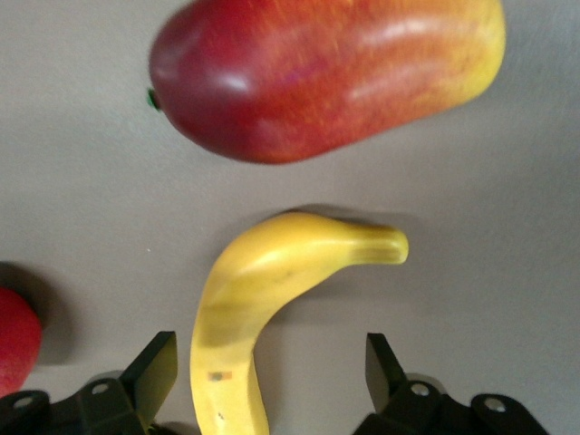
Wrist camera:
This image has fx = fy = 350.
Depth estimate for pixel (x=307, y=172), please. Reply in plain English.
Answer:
Pixel (x=307, y=172) sits about 16.9 centimetres away.
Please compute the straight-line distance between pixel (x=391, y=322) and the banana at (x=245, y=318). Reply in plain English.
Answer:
Somewhere around 8.3 centimetres.
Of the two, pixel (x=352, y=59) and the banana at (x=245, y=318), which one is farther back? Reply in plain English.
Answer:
The banana at (x=245, y=318).
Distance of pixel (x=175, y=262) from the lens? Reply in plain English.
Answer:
The camera is 19.7 centimetres from pixel (x=175, y=262).
